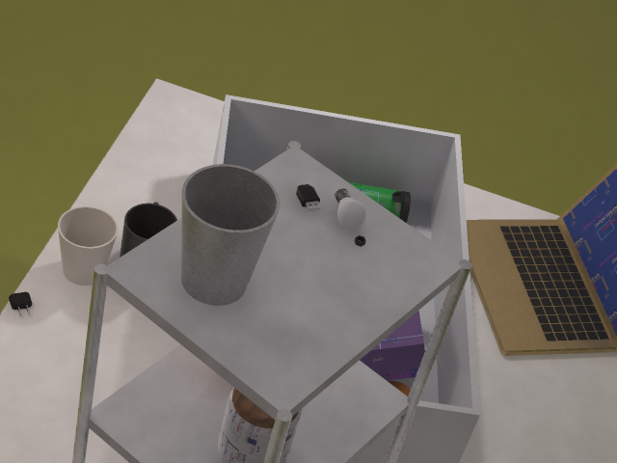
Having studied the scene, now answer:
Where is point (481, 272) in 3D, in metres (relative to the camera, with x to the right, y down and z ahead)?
(0.292, 0.069, 2.301)

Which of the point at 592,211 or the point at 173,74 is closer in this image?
the point at 592,211

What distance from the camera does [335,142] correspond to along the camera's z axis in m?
2.308

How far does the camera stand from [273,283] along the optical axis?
1.280 metres

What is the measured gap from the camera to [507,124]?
3644mm

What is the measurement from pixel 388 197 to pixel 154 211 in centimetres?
41.6

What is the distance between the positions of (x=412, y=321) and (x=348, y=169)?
1.393 feet

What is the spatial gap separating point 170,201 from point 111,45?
1368 millimetres

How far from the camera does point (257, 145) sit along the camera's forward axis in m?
2.319

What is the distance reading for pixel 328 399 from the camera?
1.474 metres

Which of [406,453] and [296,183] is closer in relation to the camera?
[296,183]

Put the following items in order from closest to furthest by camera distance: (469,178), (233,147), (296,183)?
(296,183) → (233,147) → (469,178)

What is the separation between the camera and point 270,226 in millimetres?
1188

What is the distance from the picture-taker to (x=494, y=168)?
3503 millimetres

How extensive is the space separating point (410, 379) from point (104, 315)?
18.93 inches

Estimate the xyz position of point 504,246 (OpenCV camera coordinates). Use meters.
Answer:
(0.339, 0.026, 2.359)

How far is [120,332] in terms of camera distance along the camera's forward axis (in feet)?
6.806
